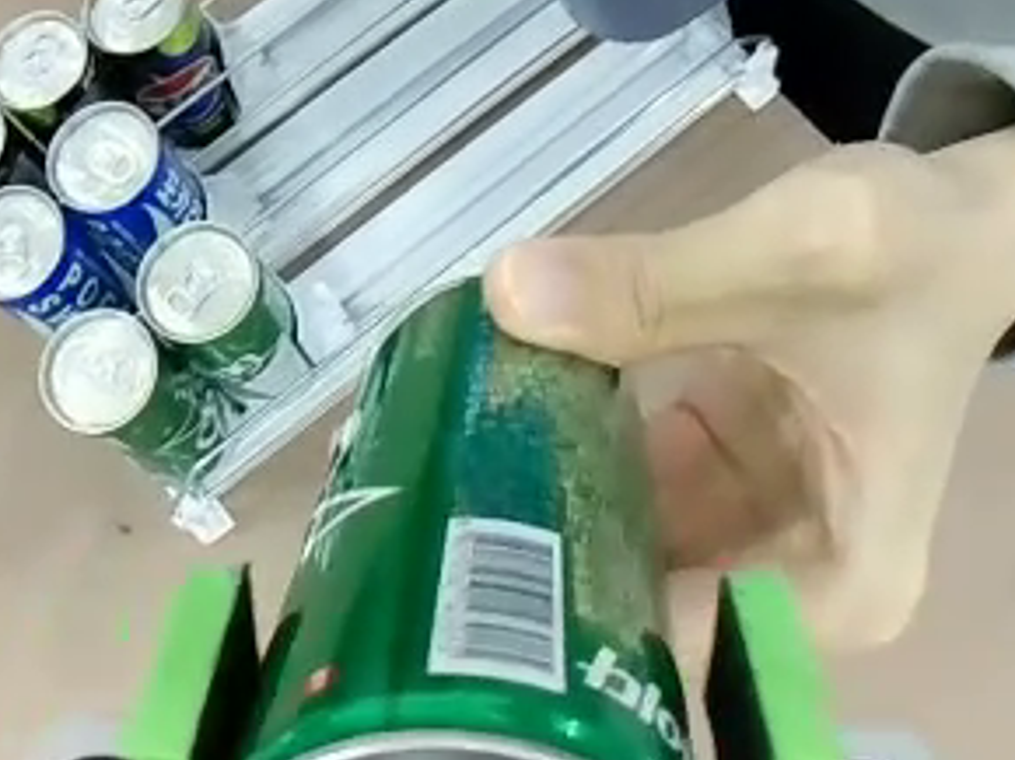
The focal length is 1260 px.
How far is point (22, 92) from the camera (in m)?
0.56
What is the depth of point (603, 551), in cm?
13.0
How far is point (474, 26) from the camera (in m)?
0.68
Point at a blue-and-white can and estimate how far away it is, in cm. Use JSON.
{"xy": [110, 169], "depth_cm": 52.4}
